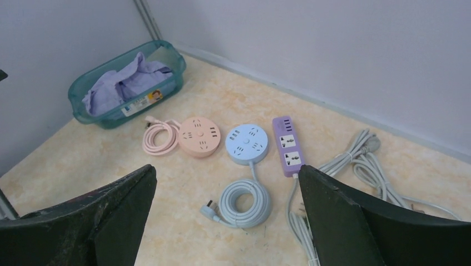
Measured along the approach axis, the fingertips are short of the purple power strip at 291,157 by 243 mm.
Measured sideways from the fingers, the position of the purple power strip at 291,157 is 136 mm to the right.
